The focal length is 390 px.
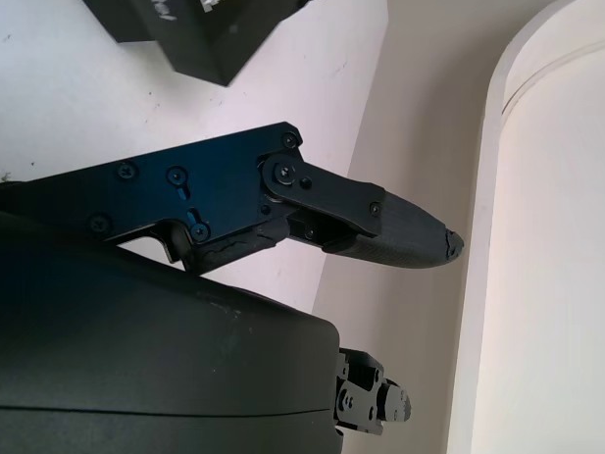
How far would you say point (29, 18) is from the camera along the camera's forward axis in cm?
18.4

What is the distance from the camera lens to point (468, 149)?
90.1 centimetres

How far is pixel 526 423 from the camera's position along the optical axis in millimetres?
666

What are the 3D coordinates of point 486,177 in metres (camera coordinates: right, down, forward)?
(0.353, -0.094, 0.726)

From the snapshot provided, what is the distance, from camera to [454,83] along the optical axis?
0.97 m

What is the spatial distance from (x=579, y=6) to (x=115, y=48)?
970mm

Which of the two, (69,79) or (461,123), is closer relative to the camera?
(69,79)

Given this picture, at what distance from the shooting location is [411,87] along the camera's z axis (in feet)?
3.23

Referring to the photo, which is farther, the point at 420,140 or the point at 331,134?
the point at 420,140

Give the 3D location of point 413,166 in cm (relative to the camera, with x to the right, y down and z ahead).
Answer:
(27.3, -15.0, 94.3)

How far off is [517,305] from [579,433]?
0.23m

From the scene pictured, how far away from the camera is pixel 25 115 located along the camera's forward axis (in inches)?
7.47

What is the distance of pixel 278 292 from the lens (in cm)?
55.3

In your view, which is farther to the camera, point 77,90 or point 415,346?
point 415,346

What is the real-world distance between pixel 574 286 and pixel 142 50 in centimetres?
81.2

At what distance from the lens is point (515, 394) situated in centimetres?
68.8

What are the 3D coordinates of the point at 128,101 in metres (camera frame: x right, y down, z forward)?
(-0.110, -0.079, 0.245)

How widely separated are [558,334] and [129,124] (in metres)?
0.79

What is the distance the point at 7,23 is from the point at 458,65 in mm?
1017

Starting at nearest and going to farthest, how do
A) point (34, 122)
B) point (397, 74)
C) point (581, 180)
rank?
1. point (34, 122)
2. point (581, 180)
3. point (397, 74)

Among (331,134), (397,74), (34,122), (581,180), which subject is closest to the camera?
(34,122)

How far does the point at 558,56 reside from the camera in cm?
91.7

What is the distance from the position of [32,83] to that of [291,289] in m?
0.46
